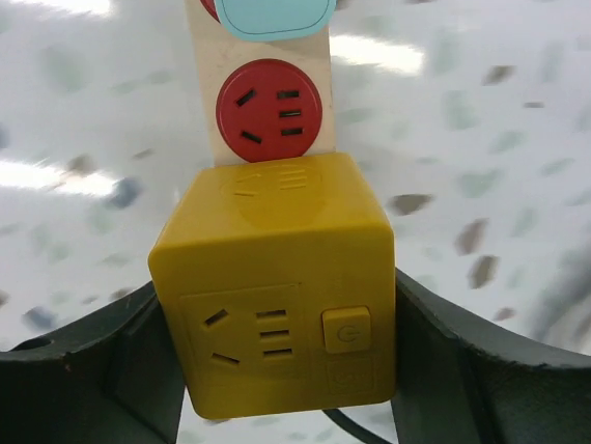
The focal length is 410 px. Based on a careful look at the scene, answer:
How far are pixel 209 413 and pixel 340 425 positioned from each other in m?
0.160

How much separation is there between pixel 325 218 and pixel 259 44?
0.069 m

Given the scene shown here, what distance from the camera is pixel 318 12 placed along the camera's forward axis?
0.114 metres

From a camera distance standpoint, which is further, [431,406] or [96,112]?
[96,112]

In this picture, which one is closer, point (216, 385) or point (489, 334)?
point (489, 334)

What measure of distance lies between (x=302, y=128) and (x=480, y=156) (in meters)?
0.096

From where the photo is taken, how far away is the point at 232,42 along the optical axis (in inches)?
5.17

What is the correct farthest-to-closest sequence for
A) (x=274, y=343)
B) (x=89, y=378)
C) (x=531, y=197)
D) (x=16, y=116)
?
1. (x=531, y=197)
2. (x=16, y=116)
3. (x=274, y=343)
4. (x=89, y=378)

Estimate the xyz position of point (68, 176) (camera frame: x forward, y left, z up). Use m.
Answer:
(0.172, 0.097, 0.019)

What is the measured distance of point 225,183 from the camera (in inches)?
5.05

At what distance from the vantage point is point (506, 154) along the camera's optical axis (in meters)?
0.190

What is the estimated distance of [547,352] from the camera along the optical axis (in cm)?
6.8

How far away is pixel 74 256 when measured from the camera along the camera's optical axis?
18.7 centimetres

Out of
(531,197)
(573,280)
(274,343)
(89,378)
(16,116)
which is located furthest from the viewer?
(573,280)

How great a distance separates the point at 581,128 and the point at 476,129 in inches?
2.02

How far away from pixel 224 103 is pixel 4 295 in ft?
0.483

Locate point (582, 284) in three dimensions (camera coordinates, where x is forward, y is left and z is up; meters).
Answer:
(0.225, -0.158, -0.035)

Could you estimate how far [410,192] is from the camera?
192 millimetres

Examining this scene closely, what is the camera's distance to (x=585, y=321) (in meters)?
0.236

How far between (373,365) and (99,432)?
6.6 centimetres

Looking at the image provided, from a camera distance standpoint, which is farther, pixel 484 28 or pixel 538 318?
pixel 538 318

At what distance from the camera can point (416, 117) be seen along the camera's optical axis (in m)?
0.178

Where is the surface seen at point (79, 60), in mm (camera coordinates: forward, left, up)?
(155, 84, 62)
